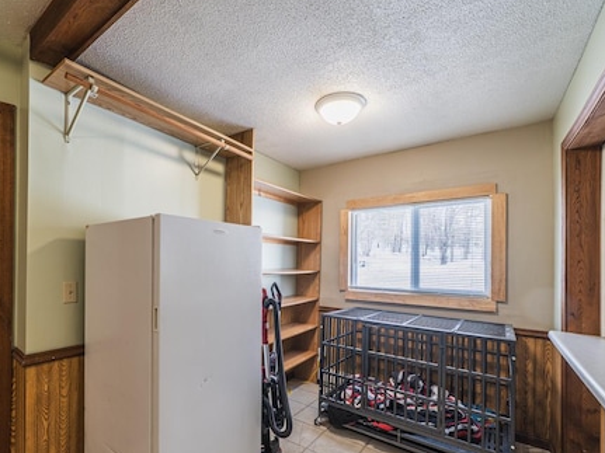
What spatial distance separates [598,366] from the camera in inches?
60.1

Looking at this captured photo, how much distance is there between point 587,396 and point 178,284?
2437mm

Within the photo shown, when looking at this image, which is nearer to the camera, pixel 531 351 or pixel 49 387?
pixel 49 387

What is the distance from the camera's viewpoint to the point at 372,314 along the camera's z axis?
2.97 m

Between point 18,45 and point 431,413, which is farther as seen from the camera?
point 431,413

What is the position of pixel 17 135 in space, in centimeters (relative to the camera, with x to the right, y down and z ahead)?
(-156, -50, 153)

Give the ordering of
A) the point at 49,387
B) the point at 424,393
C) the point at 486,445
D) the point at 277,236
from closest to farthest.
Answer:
1. the point at 49,387
2. the point at 486,445
3. the point at 424,393
4. the point at 277,236

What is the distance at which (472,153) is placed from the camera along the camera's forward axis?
10.1 feet

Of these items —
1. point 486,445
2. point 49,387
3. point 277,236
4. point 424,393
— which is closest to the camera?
point 49,387

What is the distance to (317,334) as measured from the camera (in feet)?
11.6

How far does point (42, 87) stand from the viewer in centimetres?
154

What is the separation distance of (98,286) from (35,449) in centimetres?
92

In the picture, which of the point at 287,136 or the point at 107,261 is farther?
the point at 287,136

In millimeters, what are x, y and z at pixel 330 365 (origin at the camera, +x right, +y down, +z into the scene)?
(218, 1236, 2767)

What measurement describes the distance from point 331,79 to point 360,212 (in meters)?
1.76

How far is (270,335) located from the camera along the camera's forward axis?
281cm

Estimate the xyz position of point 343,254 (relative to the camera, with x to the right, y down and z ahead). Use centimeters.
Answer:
(38, 32, 347)

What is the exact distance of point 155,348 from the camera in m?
1.22

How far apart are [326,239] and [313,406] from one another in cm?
172

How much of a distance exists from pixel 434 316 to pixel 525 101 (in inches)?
68.5

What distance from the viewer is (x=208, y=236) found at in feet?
4.97

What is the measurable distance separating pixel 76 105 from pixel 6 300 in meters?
1.15

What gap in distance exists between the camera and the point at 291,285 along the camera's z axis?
11.9 ft
